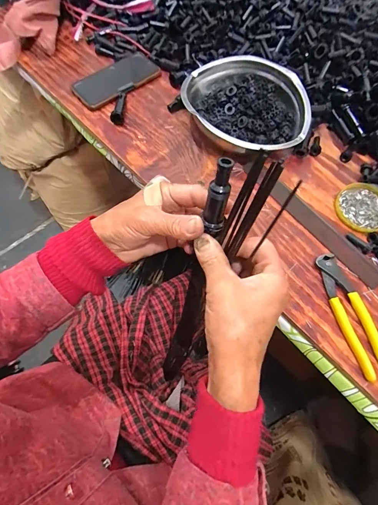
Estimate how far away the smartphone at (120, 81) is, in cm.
57.7
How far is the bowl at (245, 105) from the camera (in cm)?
51.5
